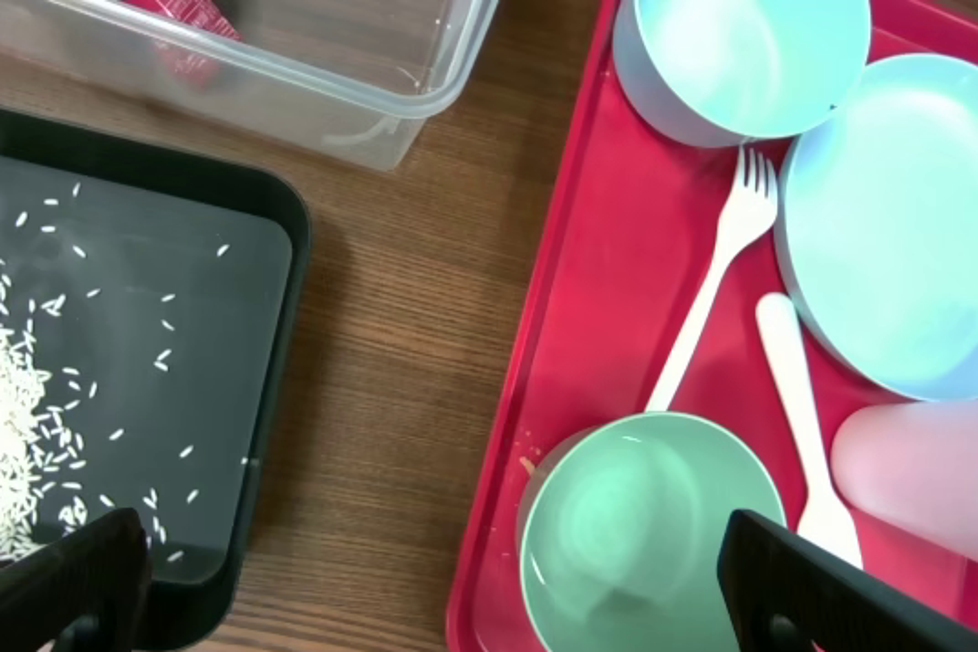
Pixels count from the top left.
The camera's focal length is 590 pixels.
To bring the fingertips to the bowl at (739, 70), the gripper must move 160 millimetres right, 59 millimetres up and 270 millimetres forward.
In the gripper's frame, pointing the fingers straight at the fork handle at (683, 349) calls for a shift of 121 millimetres right and 65 millimetres down.
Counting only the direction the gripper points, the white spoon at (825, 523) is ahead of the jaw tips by 156 millimetres.
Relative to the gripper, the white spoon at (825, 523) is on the right.
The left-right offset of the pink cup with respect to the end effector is 213 millimetres right.
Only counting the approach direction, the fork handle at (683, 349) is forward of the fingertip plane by 188 millimetres.
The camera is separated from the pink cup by 255 millimetres.
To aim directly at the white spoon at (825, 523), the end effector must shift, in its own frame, down.
